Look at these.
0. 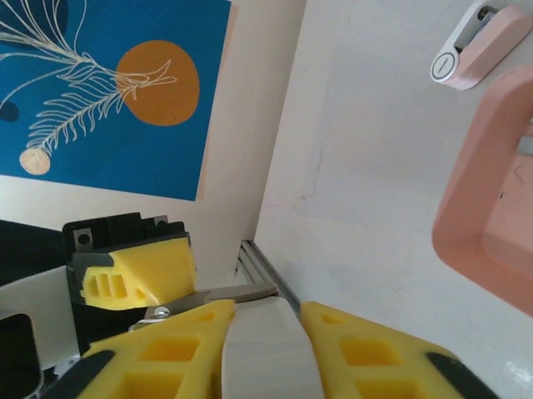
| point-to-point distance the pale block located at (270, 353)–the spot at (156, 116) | 26.2 inches |
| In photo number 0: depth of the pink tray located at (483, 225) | 9.3 inches |
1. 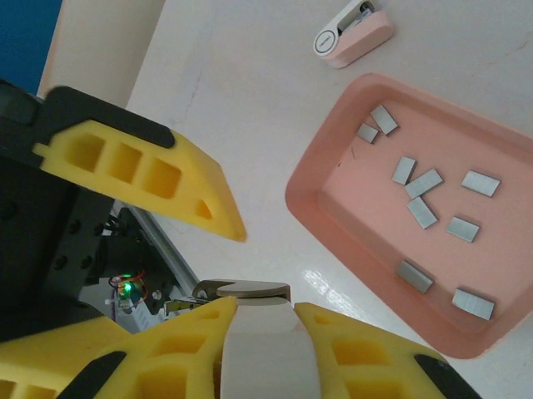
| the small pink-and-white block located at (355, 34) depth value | 11.1 inches |
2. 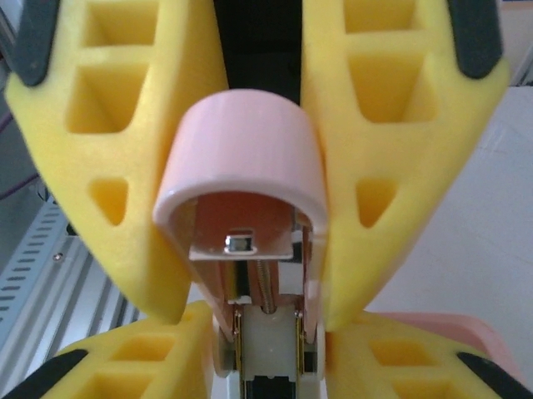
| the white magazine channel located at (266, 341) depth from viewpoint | 3.1 inches |
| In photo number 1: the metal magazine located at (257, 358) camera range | 2.1 inches |
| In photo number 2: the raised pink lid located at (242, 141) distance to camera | 1.5 inches |
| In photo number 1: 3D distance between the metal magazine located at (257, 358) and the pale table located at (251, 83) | 15.1 inches |
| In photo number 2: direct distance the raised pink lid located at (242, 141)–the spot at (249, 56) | 2.7 inches |
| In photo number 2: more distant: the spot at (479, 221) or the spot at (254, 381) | the spot at (479, 221) |
